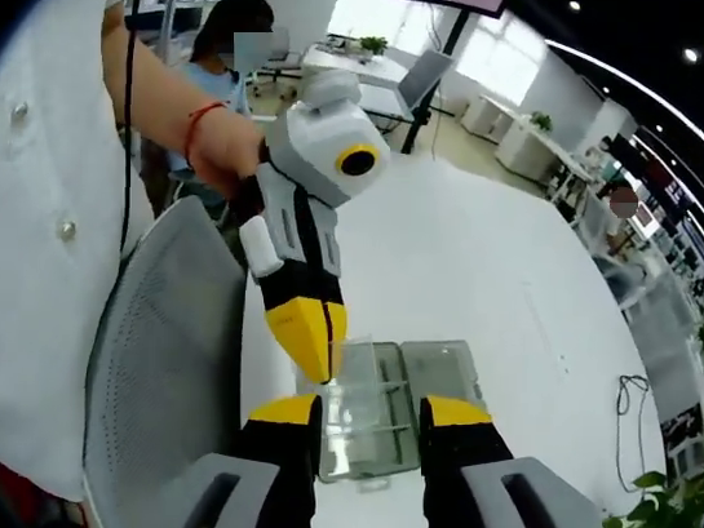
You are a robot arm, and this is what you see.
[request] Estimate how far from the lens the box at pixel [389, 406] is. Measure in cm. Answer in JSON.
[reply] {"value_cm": 31.5}
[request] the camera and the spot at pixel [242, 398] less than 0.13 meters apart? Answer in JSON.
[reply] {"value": false}
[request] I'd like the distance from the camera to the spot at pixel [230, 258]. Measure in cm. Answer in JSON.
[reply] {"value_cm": 36.3}
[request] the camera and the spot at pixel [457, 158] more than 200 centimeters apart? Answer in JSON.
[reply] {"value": true}
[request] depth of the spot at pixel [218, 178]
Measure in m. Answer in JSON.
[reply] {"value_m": 0.201}
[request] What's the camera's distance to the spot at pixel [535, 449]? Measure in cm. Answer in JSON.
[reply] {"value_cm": 29.1}
